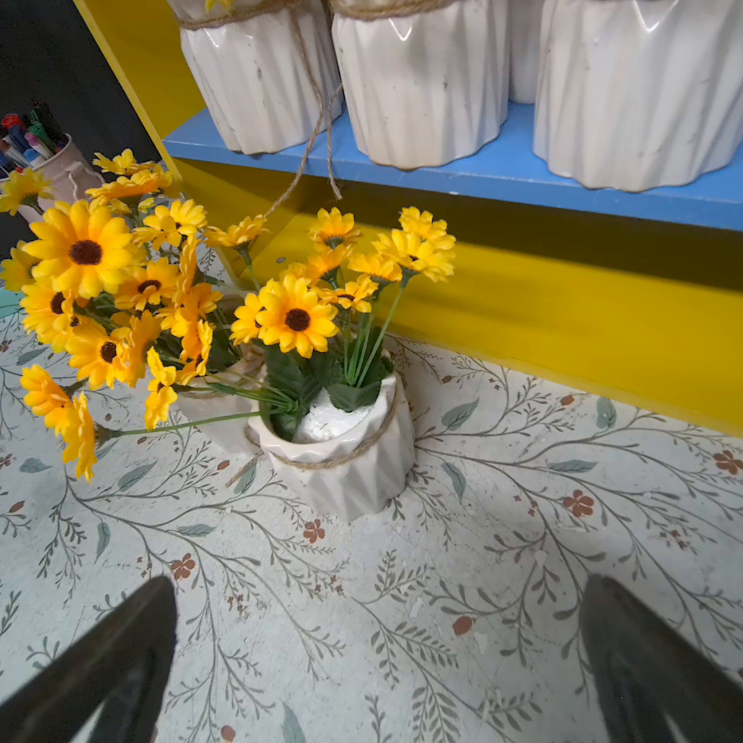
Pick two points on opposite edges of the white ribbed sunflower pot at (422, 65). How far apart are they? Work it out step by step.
Actual span ≈ 8.4 cm
Edges: (344, 84), (508, 84)
Span in pixels = 508 − 344 = 164 px
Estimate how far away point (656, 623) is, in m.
0.076
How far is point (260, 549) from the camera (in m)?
0.269
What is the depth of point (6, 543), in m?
0.305
